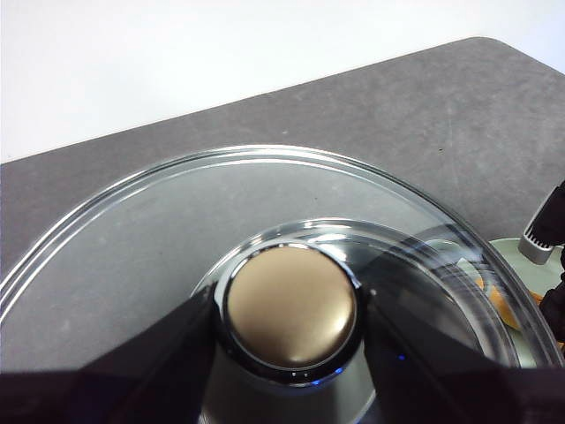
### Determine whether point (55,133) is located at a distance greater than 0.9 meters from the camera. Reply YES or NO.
NO

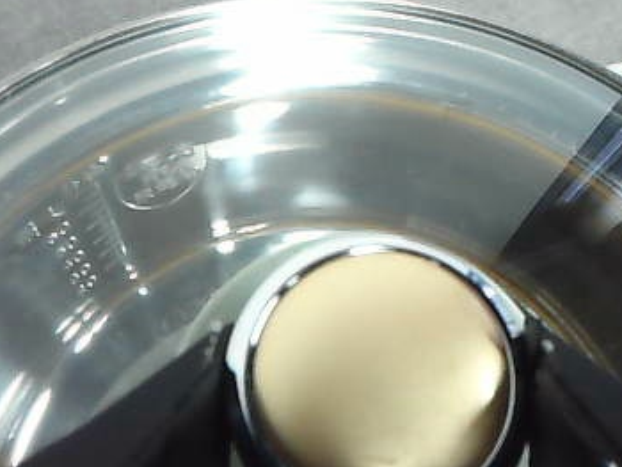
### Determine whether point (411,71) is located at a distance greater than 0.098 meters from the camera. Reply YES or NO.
YES

